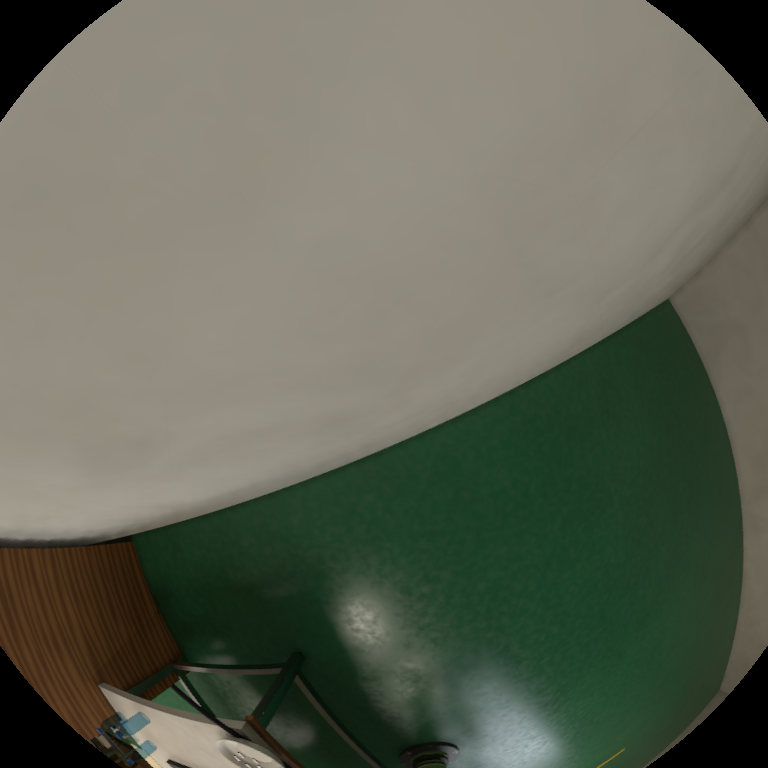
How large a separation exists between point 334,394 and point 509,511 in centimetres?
129.3

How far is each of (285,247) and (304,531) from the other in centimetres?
143.3

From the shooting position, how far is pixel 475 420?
141.7 cm

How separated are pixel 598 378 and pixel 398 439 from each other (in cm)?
138.9

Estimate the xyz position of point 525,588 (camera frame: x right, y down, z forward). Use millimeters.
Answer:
(770, 1113, 1100)

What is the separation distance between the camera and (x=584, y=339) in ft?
3.51

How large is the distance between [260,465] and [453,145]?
0.71 metres

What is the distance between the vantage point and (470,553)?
1.20 m

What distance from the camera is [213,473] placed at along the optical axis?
0.53 metres

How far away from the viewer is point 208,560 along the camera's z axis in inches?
46.53

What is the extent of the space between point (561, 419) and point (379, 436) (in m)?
1.14

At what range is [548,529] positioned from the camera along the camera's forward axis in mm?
1203

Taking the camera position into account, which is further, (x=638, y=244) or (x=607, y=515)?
(x=607, y=515)

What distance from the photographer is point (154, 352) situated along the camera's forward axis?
0.525 feet

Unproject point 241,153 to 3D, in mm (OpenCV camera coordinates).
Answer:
(-62, -101, 82)

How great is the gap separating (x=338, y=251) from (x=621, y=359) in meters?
2.20

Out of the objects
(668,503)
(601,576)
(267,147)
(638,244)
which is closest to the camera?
(267,147)

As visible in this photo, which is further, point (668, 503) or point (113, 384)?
point (668, 503)

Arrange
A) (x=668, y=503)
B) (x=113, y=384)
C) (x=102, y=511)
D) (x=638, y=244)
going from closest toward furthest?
(x=113, y=384) < (x=638, y=244) < (x=102, y=511) < (x=668, y=503)

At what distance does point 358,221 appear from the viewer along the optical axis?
0.15 metres

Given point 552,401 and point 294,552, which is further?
point 552,401

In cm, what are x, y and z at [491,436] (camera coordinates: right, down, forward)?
(56.7, 27.7, 138.6)

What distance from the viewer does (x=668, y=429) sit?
51.76 inches
